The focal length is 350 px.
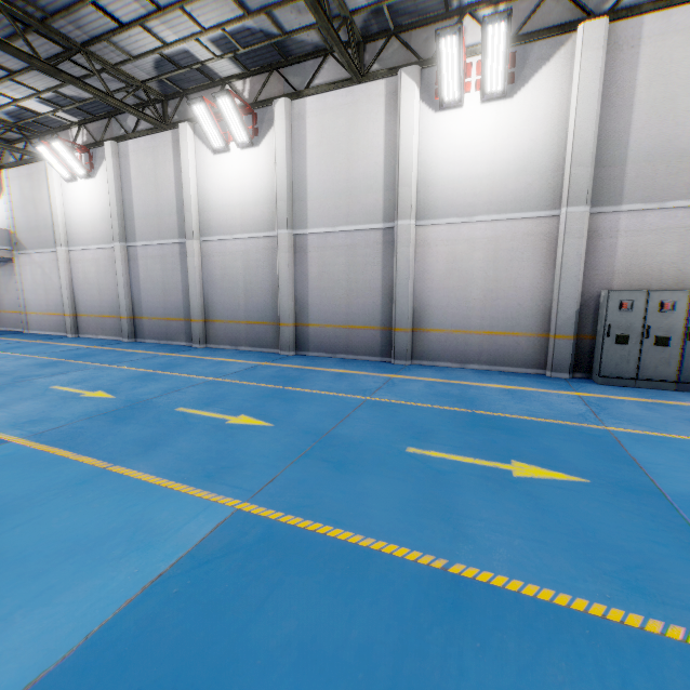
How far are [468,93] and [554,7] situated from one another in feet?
7.64

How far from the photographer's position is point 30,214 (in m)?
16.6

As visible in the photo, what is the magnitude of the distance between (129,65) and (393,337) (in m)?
11.9

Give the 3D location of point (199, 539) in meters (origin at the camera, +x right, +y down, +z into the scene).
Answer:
(-1.26, 1.68, 3.00)

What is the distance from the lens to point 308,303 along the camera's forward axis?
1148cm

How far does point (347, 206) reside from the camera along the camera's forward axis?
1051cm

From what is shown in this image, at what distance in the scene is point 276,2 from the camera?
854 cm

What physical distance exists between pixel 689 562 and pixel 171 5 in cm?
1370

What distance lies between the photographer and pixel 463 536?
9.97 ft

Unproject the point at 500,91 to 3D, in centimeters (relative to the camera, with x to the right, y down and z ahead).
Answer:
(380, -621, 847)

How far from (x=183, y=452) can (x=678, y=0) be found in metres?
12.7

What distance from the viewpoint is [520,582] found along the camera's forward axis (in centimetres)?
256

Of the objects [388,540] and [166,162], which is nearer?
[388,540]

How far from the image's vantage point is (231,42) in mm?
9912

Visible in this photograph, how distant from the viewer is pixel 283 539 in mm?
3006

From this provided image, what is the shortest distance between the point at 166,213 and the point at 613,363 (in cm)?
1515

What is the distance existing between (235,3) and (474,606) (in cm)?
1238

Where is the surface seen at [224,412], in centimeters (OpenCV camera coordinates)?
(-215, 120, 616)

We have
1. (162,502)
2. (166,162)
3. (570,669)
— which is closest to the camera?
(570,669)

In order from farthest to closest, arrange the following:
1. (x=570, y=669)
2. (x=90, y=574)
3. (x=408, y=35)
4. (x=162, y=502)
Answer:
(x=408, y=35) > (x=162, y=502) > (x=90, y=574) > (x=570, y=669)

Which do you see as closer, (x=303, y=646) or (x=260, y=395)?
(x=303, y=646)

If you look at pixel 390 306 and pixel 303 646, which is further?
pixel 390 306

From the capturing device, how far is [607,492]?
372 cm
